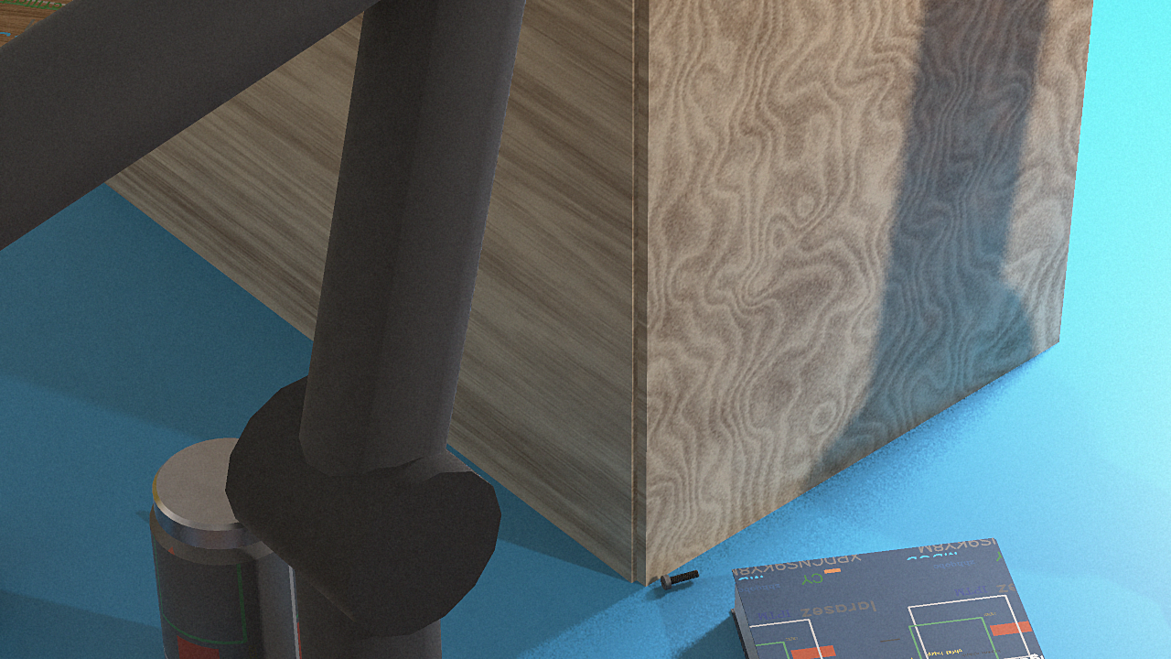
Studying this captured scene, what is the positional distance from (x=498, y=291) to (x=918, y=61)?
0.235m

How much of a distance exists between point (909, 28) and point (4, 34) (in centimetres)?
222.1

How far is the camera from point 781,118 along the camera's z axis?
5.096 feet

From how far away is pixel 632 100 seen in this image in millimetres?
1485

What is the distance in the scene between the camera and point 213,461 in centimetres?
152.0

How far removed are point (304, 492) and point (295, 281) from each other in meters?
0.435

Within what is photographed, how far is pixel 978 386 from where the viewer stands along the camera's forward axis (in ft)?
5.838

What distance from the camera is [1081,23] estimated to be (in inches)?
66.28

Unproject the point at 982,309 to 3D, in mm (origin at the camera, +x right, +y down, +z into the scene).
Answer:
(208, -10, 1746)

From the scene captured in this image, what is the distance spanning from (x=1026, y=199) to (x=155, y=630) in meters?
0.497

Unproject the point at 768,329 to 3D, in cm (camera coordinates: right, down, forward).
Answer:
(8.9, 0.0, 162.5)

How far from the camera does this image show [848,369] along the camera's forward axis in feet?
5.540

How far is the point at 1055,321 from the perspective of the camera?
1801mm

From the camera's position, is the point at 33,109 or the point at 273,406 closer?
the point at 33,109

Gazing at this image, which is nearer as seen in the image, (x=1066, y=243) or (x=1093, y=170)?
(x=1066, y=243)

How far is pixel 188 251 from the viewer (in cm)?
188.5

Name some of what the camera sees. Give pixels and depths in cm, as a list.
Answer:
- jar (216, 567): 149.5 cm

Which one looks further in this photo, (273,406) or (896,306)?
(896,306)
